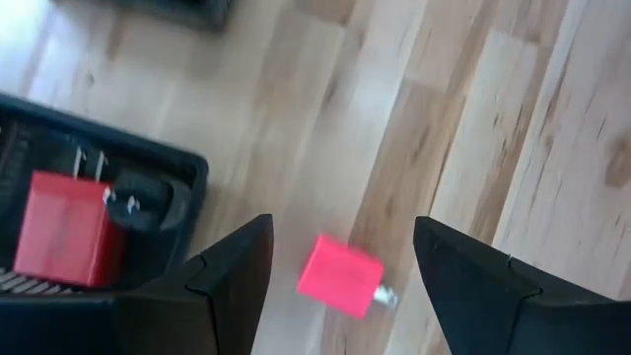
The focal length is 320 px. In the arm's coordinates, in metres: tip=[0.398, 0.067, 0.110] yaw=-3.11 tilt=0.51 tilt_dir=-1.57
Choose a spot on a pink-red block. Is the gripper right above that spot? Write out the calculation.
Pink-red block: pixel (340, 276)
Spot straight below the gripper: (331, 234)
Error right in the picture ≈ 0.003 m
Error up in the picture ≈ -0.022 m
Picture right, in the arm's axes = (cos(yaw), sin(yaw)) = (cos(-3.11), sin(-3.11)) = (-1.000, -0.032)
Picture up, in the arm's axes = (-sin(yaw), cos(yaw)) = (0.032, -1.000)
Move = error right × picture right + error up × picture up = 0.003 × (-1.000, -0.032) + (-0.022) × (0.032, -1.000) = (-0.004, 0.022) m
New position = tip + move = (0.398, 0.067) + (-0.004, 0.022) = (0.394, 0.089) m
Length of the move = √((-0.004)² + 0.022²) = 0.022 m
Lined up (within 0.02 m)? 0.022 ≥ 0.02, so no
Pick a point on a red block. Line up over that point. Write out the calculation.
Red block: pixel (64, 240)
Spot straight below the gripper: (331, 234)
Error right in the picture ≈ -0.145 m
Error up in the picture ≈ -0.003 m
Picture right, in the arm's axes = (cos(yaw), sin(yaw)) = (cos(-3.11), sin(-3.11)) = (-1.000, -0.032)
Picture up, in the arm's axes = (-sin(yaw), cos(yaw)) = (0.032, -1.000)
Move = error right × picture right + error up × picture up = -0.145 × (-1.000, -0.032) + (-0.003) × (0.032, -1.000) = (0.145, 0.008) m
New position = tip + move = (0.398, 0.067) + (0.145, 0.008) = (0.543, 0.075) m
Length of the move = √(0.145² + 0.008²) = 0.145 m
Lined up to begin with (within 0.02 m)? 0.145 ≥ 0.02, so no
